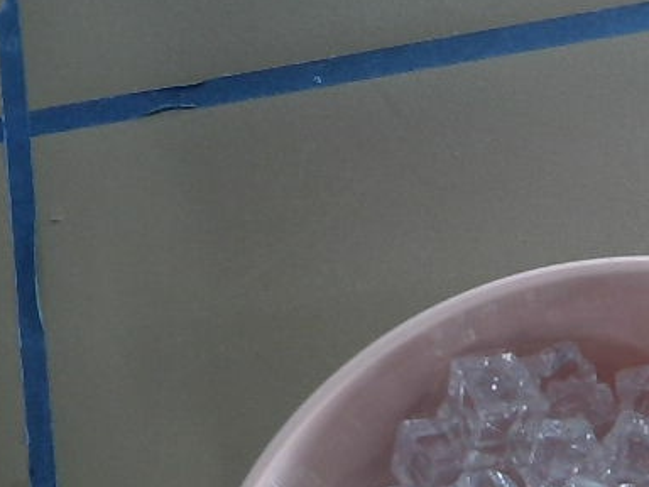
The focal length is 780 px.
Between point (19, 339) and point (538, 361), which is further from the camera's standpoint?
point (19, 339)

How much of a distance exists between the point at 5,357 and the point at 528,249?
0.630ft

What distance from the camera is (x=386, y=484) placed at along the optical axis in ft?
0.736

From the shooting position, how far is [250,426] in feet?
0.898

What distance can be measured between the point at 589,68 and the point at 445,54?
0.166ft

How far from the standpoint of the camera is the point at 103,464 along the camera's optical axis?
281 mm

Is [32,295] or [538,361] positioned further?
[32,295]

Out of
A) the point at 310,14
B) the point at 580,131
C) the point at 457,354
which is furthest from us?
the point at 310,14

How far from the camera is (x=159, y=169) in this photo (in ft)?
0.957

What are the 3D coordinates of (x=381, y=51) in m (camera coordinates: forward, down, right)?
(0.283, -0.069, 0.021)

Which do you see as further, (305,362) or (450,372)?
(305,362)

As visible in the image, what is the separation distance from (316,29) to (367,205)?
68 mm

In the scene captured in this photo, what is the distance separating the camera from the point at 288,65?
0.289 metres

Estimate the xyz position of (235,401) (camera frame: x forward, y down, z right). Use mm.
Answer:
(276, 56, -31)

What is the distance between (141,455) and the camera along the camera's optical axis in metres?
0.279

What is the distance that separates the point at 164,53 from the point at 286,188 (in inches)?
2.74

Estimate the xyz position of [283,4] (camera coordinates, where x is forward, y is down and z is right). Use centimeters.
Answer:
(29.2, -8.8, -1.5)

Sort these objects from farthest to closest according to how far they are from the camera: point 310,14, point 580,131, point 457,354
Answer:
point 310,14 > point 580,131 > point 457,354

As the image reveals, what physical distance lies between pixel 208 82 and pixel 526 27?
116mm

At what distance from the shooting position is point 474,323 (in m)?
0.181

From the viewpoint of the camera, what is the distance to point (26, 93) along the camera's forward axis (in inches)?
12.00

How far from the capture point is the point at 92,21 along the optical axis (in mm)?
304

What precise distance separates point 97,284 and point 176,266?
30mm
